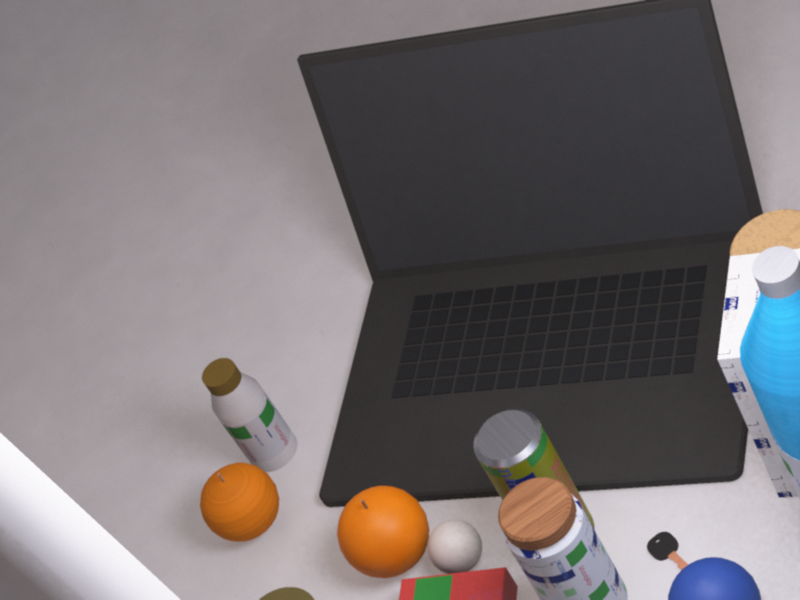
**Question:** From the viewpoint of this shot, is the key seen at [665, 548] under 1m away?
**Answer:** No.

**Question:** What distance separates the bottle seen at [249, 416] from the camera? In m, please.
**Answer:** 1.81m.

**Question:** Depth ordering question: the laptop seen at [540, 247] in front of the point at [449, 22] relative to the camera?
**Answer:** Yes.

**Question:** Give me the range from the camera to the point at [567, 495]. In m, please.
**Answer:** 1.55m.

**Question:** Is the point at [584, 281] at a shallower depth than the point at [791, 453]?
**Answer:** No.

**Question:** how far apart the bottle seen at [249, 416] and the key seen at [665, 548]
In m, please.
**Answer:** 0.37m.

